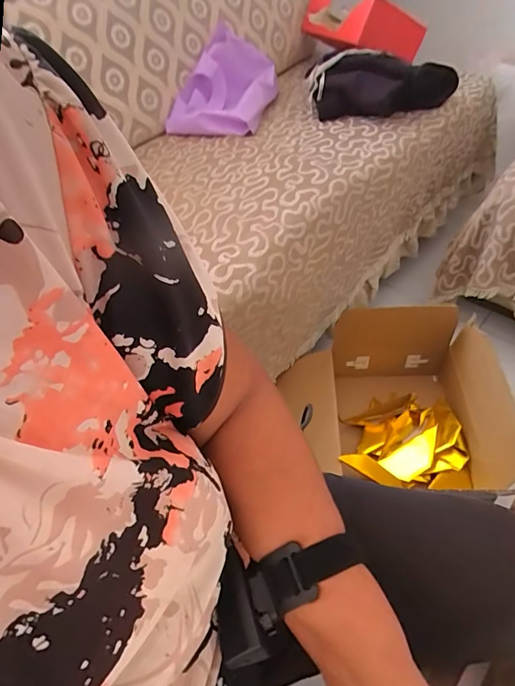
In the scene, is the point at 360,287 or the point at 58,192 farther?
the point at 360,287

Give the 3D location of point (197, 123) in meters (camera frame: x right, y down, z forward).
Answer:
(-0.143, -0.527, 1.016)

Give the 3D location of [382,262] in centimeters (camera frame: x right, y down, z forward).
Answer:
(31.2, -20.0, 105.4)

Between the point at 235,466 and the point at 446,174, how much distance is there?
117.0 cm

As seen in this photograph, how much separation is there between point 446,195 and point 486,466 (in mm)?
764

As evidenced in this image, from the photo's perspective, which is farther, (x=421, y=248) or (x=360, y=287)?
(x=421, y=248)

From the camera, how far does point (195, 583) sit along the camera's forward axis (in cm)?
26.0

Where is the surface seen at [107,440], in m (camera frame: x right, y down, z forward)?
(-0.080, 0.052, 0.226)

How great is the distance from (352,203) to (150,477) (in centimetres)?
75.1

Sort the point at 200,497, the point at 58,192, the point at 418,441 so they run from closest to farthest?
the point at 58,192
the point at 200,497
the point at 418,441

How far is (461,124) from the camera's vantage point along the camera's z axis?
3.481 feet

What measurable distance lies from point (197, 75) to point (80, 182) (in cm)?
103.1

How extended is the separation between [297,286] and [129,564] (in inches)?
24.27

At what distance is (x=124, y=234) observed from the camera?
0.210m

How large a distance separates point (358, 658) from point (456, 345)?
2.455 ft

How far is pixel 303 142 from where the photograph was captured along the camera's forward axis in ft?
3.059

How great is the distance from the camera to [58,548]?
0.192m

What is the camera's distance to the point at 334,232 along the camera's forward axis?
82.5cm

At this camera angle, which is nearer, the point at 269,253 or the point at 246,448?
the point at 246,448

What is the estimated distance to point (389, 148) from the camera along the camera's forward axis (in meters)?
0.926

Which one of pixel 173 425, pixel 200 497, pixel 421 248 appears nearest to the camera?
pixel 200 497

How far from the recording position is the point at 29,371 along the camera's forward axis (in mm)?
182

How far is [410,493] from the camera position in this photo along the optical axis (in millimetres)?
420
